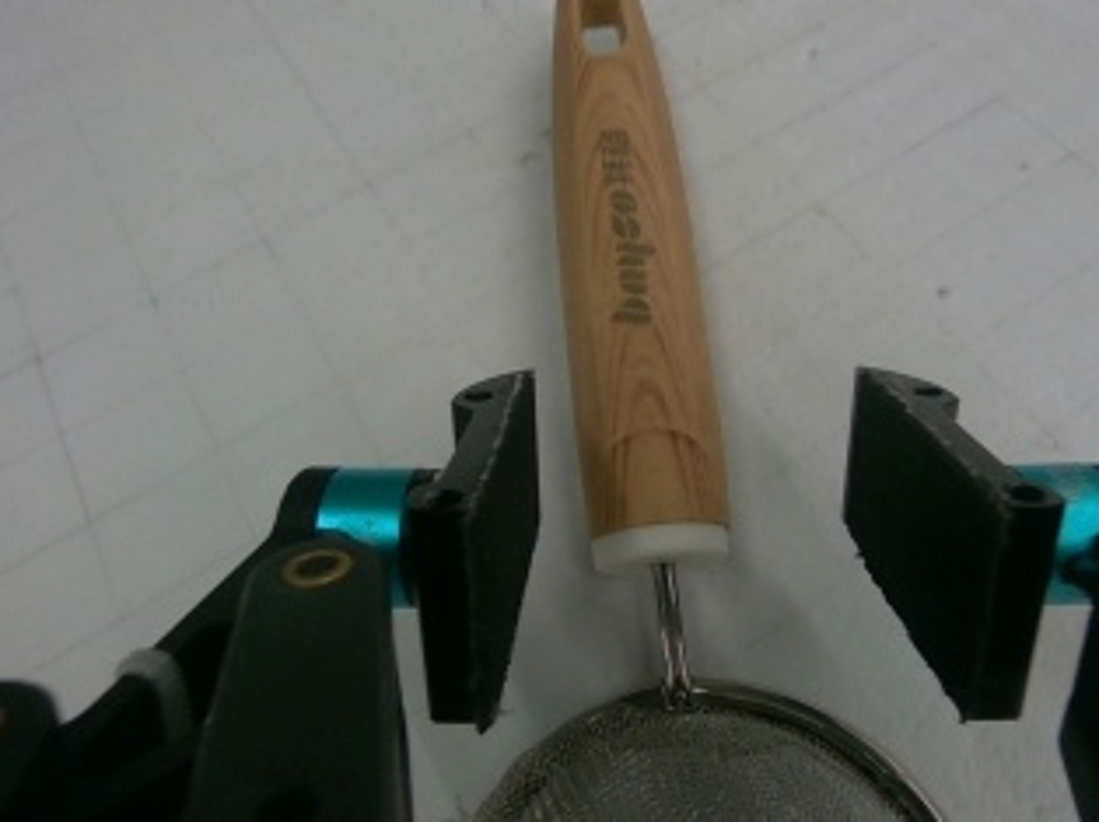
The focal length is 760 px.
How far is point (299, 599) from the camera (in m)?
0.06
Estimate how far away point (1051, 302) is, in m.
0.14
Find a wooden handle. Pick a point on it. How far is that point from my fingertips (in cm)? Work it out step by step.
Where the fingertips would meet: pixel (675, 446), depth ≈ 11.2 cm
Wooden handle: pixel (635, 306), depth ≈ 11.7 cm
Forward = object depth - fingertip depth = 11.7 - 11.2 = 0.5 cm
Right of the fingertips ≈ -0.6 cm
Down from the fingertips ≈ -2.1 cm
Distance = sqrt(forward^2 + right^2 + down^2) = sqrt(0.5^2 + (-0.6)^2 + (-2.1)^2) = 2.2 cm
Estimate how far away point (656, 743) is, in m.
0.09
